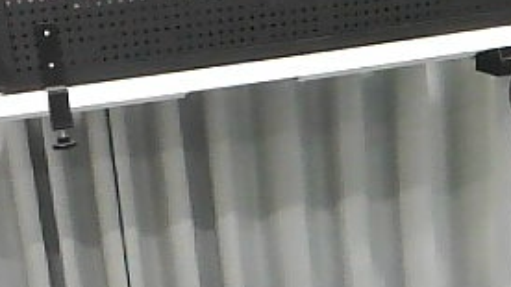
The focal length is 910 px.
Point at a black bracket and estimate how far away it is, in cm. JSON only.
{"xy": [47, 34], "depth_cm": 127.9}
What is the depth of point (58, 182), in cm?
203.2
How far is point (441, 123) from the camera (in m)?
2.110
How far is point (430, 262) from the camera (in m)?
2.188
